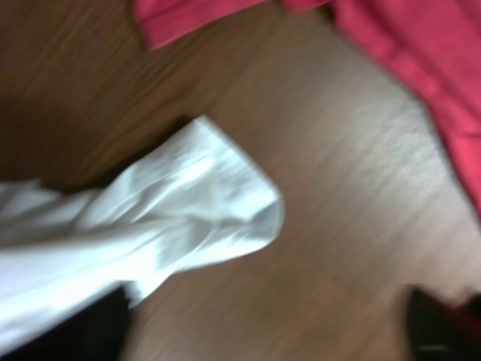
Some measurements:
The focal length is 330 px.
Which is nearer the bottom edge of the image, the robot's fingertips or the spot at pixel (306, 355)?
The spot at pixel (306, 355) is closer to the bottom edge than the robot's fingertips.

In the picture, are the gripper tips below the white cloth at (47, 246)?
Yes.

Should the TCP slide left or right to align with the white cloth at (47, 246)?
The answer is left.

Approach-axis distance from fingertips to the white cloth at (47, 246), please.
I'd say 7 centimeters.

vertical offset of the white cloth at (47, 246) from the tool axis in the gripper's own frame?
It's 3 centimeters down.

